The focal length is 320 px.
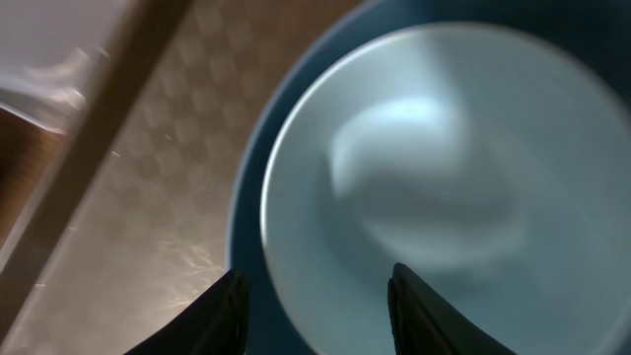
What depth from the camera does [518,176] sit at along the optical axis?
0.462ft

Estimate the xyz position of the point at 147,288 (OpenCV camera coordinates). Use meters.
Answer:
(-0.083, 0.056, 0.159)

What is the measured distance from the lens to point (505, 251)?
5.61 inches

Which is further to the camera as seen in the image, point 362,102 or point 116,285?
point 116,285

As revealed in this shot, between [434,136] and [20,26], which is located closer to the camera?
[434,136]

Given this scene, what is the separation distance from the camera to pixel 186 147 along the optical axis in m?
0.16

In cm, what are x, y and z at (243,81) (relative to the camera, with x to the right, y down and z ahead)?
(-3.5, -4.8, 16.1)

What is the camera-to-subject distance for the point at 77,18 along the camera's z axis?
16.7cm

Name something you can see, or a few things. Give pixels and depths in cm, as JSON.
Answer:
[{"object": "light-blue bowl", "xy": [433, 169], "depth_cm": 14.5}]

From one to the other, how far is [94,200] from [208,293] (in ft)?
0.40

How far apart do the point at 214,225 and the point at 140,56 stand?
9.4 cm

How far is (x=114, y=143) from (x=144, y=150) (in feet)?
0.05

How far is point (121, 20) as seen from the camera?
6.50 inches

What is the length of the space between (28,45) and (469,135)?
0.23 metres

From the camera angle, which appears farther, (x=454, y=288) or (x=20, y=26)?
(x=20, y=26)

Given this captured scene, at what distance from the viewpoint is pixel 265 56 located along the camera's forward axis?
0.16 meters

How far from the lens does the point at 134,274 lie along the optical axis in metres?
0.16

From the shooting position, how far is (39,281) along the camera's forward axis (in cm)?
16.2
